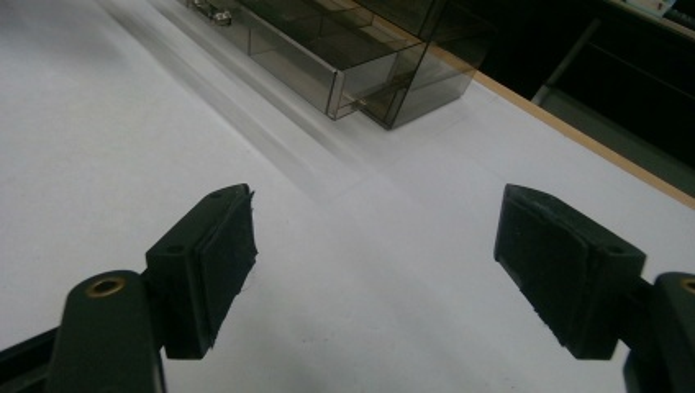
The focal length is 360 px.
measured depth of the surface at (109, 85):
9 in.
closer one (the surface at (443, 280), the surface at (148, 293)):
The surface at (148, 293).
camera range gap the surface at (440, 212) over the surface at (228, 349):
4 in.
the surface at (228, 349) ↔ the surface at (443, 280) distance:
4 in.
the surface at (168, 307) or the surface at (153, 85) nearer camera:
The surface at (168, 307).
real distance the surface at (440, 212) to the surface at (109, 85):
9 in.
